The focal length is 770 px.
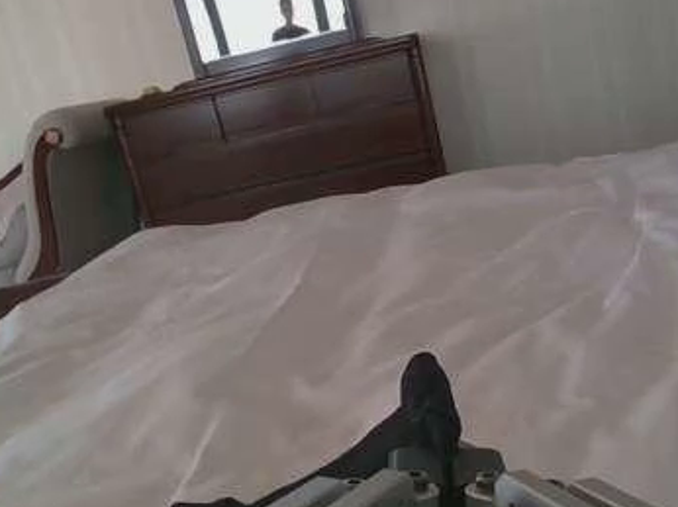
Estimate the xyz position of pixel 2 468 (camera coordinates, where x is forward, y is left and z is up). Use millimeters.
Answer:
(580, 247, -160)

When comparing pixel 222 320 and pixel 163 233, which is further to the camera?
pixel 163 233

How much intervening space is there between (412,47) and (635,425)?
2.38 metres

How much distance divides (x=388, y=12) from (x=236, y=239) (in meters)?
2.17

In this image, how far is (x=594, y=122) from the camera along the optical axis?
3080mm

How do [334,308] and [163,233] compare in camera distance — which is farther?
[163,233]

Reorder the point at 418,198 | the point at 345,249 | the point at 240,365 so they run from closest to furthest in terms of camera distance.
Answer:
the point at 240,365, the point at 345,249, the point at 418,198

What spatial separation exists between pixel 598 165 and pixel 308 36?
2.08 m

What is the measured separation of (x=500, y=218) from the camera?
98.0 centimetres

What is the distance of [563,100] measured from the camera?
3.08m

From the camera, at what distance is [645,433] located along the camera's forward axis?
41.3 centimetres

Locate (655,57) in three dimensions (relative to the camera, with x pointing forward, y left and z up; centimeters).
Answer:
(297.8, -125.5, 77.9)

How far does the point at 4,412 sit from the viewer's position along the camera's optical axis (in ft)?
2.32

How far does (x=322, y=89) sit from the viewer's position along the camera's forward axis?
2736 mm

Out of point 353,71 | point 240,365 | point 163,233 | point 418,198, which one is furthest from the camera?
point 353,71

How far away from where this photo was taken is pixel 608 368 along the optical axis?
1.652ft

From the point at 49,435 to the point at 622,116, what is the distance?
2890mm

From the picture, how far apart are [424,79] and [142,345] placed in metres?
2.09

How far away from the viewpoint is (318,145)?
2.78 meters

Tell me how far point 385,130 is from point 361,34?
1.883 ft

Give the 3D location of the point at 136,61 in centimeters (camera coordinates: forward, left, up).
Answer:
(323.5, 81.8, 78.0)

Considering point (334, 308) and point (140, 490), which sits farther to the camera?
point (334, 308)

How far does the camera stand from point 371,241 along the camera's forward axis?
3.256 ft
